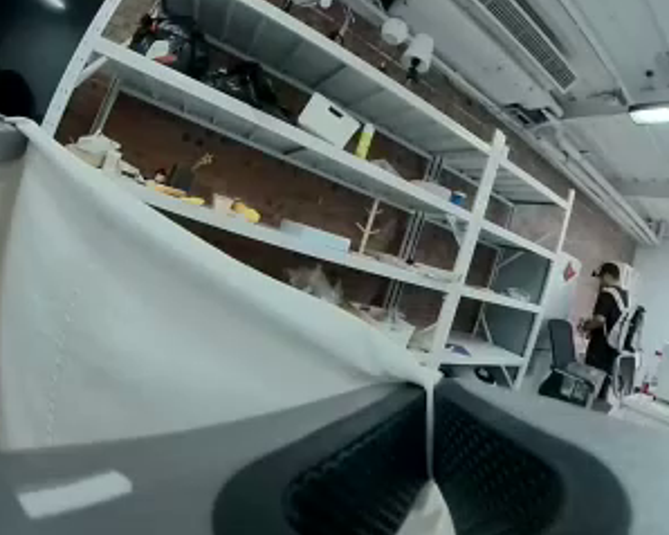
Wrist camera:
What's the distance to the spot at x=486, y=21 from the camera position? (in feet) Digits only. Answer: 5.1
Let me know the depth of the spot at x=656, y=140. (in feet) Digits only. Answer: 6.7
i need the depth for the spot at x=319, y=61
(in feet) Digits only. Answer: 4.8
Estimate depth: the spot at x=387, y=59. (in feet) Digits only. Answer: 6.6
